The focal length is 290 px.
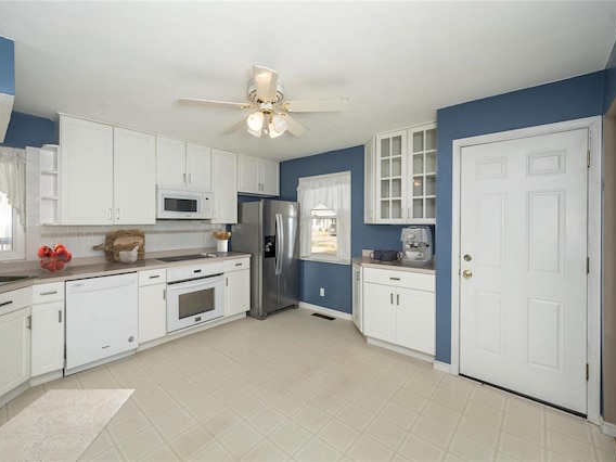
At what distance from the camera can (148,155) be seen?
10.9ft

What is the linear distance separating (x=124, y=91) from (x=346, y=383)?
3080mm

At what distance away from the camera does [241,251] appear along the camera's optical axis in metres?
4.34

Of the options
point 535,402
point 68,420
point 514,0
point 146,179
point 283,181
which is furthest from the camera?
point 283,181

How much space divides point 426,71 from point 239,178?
298cm

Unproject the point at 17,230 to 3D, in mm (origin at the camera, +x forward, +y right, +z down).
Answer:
(2696, -2884, -4)

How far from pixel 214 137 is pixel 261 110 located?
181cm

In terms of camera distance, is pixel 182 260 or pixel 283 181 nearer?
pixel 182 260

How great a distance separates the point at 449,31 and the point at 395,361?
2.75 metres

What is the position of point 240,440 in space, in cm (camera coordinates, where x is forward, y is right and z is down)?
(181, -44, 134)

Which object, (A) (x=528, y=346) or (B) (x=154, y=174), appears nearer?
(A) (x=528, y=346)

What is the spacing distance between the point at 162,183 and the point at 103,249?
3.35ft

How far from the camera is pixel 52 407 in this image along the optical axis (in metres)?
2.04

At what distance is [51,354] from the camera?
235 cm

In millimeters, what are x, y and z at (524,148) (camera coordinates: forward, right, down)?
(2420, 1731, -667)

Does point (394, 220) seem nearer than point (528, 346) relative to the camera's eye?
No

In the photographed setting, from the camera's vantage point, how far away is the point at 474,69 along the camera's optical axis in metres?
2.10

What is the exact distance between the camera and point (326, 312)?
4.41 m

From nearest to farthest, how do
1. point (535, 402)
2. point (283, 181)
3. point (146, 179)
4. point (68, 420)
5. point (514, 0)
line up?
1. point (514, 0)
2. point (68, 420)
3. point (535, 402)
4. point (146, 179)
5. point (283, 181)

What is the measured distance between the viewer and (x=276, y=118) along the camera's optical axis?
1.94 metres

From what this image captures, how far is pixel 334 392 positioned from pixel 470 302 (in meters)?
1.44

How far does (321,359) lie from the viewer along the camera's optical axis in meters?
2.93

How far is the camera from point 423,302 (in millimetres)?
2912
